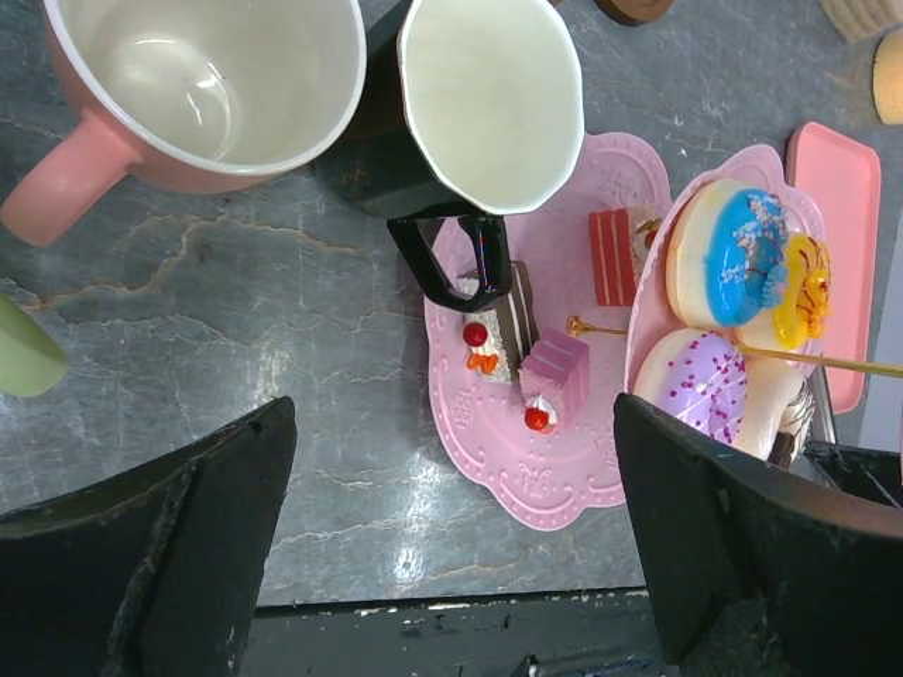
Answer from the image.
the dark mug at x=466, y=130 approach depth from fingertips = 15.5 centimeters
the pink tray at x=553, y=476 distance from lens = 37.2 centimeters
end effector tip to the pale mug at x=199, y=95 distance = 18.1 centimeters
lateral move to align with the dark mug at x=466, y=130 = 0.6 centimeters right
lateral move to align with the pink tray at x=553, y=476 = 6.6 centimeters right
